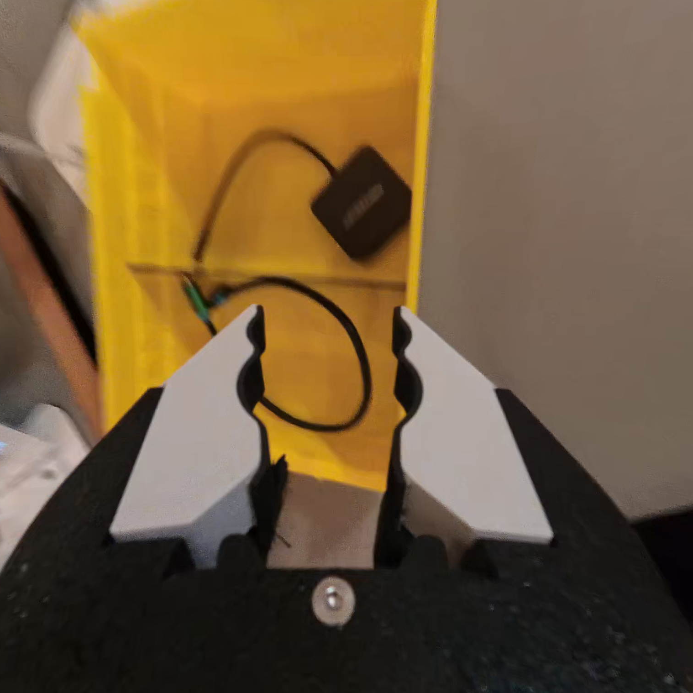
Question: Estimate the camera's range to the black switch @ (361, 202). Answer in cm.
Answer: 26.0

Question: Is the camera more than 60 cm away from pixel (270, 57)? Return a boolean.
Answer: False

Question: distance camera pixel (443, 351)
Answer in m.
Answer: 0.108

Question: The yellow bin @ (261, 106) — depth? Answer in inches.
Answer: 11.3

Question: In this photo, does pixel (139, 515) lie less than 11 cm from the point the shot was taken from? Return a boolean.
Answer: True

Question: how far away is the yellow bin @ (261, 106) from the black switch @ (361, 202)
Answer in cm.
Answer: 12.0

